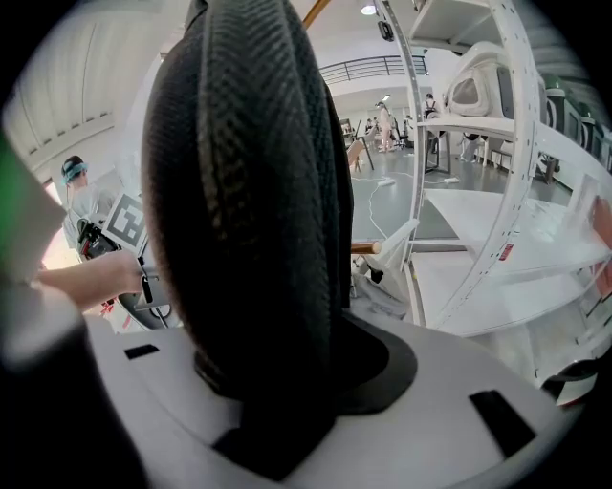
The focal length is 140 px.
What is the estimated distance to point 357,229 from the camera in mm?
1166

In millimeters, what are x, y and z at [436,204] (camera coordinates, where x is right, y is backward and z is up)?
(587, -511, 158)

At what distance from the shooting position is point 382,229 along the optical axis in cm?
107.6

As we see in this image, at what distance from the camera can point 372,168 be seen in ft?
7.72

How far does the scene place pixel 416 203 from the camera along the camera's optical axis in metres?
0.68

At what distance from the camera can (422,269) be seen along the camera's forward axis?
0.80 metres

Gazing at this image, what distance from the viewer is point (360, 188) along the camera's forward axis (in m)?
1.80

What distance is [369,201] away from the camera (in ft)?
4.84

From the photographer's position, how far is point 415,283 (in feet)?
2.60

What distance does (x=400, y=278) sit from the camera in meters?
0.94
